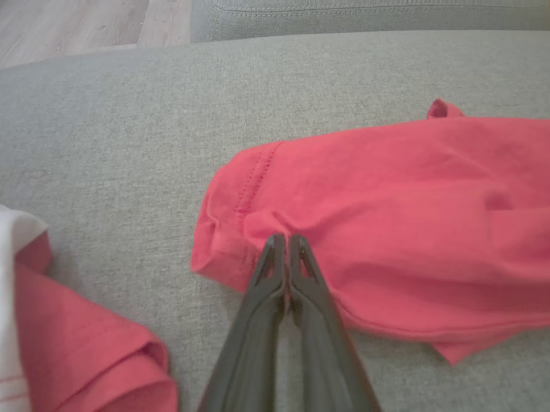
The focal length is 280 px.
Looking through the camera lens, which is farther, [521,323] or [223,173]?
[223,173]

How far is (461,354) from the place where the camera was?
93mm

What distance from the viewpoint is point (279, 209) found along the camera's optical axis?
0.121 metres

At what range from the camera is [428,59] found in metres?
0.211

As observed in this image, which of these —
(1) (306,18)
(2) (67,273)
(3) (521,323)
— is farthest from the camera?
(1) (306,18)

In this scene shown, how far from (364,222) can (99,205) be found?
128 mm

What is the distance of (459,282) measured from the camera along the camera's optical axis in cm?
9.3

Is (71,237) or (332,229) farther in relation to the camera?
(71,237)

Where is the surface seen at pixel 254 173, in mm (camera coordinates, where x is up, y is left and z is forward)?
(15, 9, 130)

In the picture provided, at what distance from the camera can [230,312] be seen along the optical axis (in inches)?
4.31

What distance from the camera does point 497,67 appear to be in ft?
0.660

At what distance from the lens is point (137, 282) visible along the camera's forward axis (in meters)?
0.118

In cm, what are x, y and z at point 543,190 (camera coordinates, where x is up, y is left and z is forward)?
(0.7, -12.1, 11.8)

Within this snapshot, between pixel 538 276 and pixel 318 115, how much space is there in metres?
0.132

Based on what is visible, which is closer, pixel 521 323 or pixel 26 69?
pixel 521 323

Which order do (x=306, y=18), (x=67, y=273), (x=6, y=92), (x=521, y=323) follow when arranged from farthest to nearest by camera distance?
(x=306, y=18) > (x=6, y=92) > (x=67, y=273) > (x=521, y=323)

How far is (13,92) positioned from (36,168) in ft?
0.343

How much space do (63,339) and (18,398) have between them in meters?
0.023

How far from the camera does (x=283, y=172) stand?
0.422ft

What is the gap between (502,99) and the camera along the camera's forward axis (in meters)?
0.176

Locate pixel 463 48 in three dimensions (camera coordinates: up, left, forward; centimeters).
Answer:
(13.0, -15.5, 22.4)

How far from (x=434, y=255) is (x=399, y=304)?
0.022m

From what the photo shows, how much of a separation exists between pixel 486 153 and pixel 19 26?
1566mm
